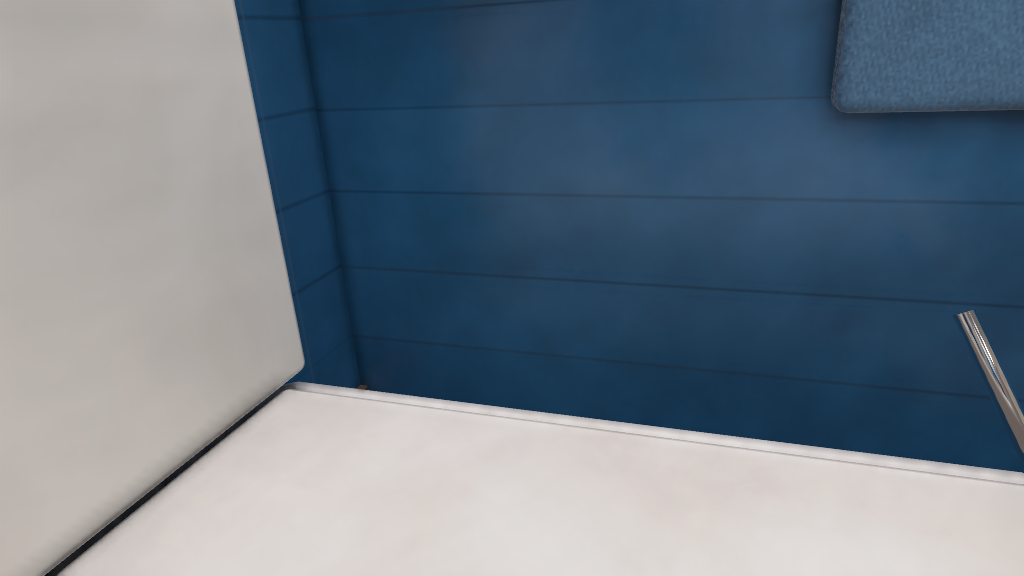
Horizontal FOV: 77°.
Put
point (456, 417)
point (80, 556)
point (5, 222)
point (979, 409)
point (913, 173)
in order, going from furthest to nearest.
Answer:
point (979, 409) > point (913, 173) > point (456, 417) > point (80, 556) > point (5, 222)

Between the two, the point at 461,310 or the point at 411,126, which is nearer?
the point at 411,126

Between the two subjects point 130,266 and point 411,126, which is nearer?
point 130,266

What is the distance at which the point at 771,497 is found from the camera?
2.692 feet

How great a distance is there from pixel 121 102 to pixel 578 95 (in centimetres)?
93.9

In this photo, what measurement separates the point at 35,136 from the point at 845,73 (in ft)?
4.287

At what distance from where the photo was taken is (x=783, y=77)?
1325mm

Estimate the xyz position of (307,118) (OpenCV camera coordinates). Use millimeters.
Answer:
(-529, -439, 1655)

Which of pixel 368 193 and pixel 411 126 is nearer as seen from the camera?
pixel 411 126

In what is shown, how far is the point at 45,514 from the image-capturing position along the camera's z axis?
2.500 ft

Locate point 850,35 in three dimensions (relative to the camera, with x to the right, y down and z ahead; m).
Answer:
(0.638, -0.476, 1.204)

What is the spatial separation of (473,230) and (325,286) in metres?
0.455

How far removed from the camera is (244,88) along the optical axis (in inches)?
40.57

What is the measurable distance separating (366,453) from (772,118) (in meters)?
1.061

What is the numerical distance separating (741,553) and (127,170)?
0.901 m

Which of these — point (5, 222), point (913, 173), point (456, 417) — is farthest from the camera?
point (913, 173)

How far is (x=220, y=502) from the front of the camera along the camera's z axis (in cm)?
87.2

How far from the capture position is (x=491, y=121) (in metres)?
1.551

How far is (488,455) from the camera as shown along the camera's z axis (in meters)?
0.937

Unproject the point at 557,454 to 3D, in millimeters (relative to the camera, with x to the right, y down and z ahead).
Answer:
(66, 242, 930)

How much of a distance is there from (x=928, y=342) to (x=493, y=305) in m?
1.031

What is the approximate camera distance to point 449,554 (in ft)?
2.495

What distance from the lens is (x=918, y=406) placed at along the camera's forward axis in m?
1.486
